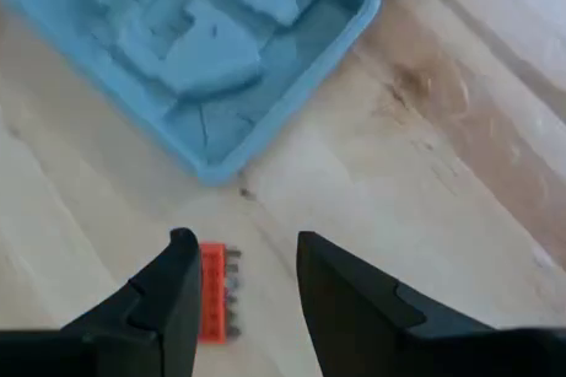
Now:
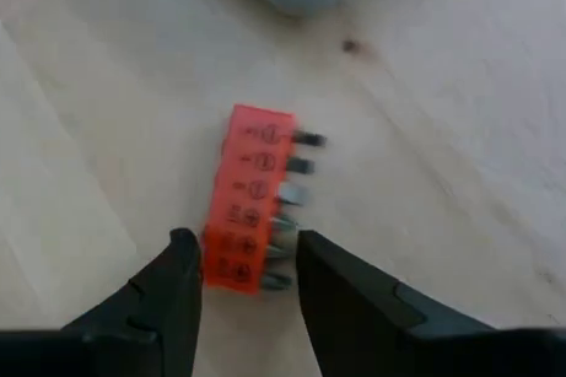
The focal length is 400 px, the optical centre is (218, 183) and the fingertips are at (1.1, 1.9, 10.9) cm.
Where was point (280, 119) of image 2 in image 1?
[218, 247]
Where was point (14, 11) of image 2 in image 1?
[46, 157]
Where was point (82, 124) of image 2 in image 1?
[96, 231]
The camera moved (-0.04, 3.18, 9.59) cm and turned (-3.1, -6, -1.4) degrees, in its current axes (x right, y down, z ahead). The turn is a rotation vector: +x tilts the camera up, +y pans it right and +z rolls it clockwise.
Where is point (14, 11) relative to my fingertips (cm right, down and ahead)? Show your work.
Same point in image 1: (46, 157)
Lens distortion: small
Without the rotation = (46, 157) rotated by (3.1, 6, 1.4) degrees = (94, 133)
Shift in y = 133 − 11 = 122 px
Pixels from centre = 133 − 183 = -50 px
Depth = (focal length × move down − pixels from centre × move ahead) ÷ shift = (400 × 3.18 − (-50) × 9.59) ÷ 122 = (1272 − (-479.5)) ÷ 122 = 1751.5 ÷ 122 = 14.4 cm
Right of the camera = (x − centre x) × depth ÷ focal length = (14 − 218) × 14.4 ÷ 400 = -7.3 cm
Down from the camera = (y − centre y) × depth ÷ focal length = (11 − 183) × 14.4 ÷ 400 = -6.2 cm
From the fingertips = (right, down, depth) − fingertips = (-7.3, -6.2, 14.4) − (1.1, 1.9, 10.9) = (-8.4, -8.1, 3.5) cm
Is that point where the fingertips would close? no
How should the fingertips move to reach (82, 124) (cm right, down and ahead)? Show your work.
Same point in image 1: (96, 231)
Lens distortion: small
Without the rotation = (96, 231) rotated by (3.1, 6, 1.4) degrees = (140, 206)
Shift in y = 206 − 124 = 82 px
Pixels from centre = 206 − 183 = 23 px
Depth = (focal length × move down − pixels from centre × move ahead) ÷ shift = (400 × 3.18 − 23 × 9.59) ÷ 82 = (1272 − 220.57) ÷ 82 = 1051.43 ÷ 82 = 12.8 cm
Right of the camera = (x − centre x) × depth ÷ focal length = (82 − 218) × 12.8 ÷ 400 = -4.4 cm
Down from the camera = (y − centre y) × depth ÷ focal length = (124 − 183) × 12.8 ÷ 400 = -1.9 cm
From the fingertips = (right, down, depth) − fingertips = (-4.4, -1.9, 12.8) − (1.1, 1.9, 10.9) = (-5.5, -3.8, 1.9) cm
Is that point where the fingertips would close? no
